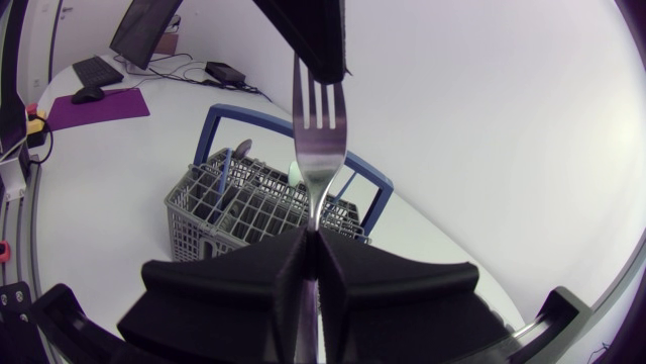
does pixel (187, 47) sit further than 400 centimetres away from the lens
Answer in JSON.
Answer: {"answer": false}
does pixel (165, 99) sit further than 100 centimetres away from the lens
Answer in JSON.
Answer: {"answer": false}
does pixel (259, 225) sit further than 50 centimetres away from the lens
Answer in JSON.
Answer: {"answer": false}
does the plain steel fork at (318, 152) sit further than 6 centimetres away from the lens
Answer in JSON.
Answer: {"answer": true}
does pixel (195, 82) sit further than 180 centimetres away from the lens
Answer in JSON.
Answer: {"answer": false}
